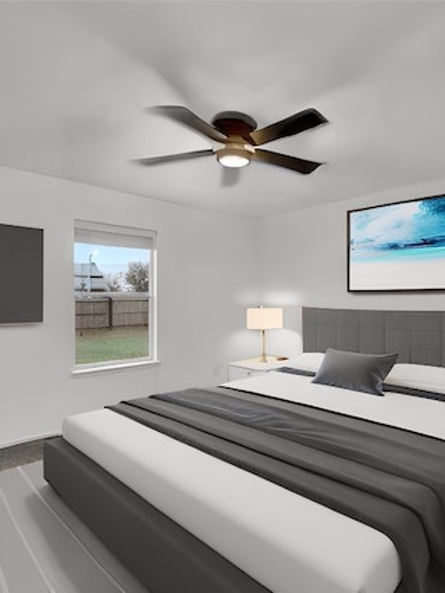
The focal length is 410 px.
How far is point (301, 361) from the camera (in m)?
4.05
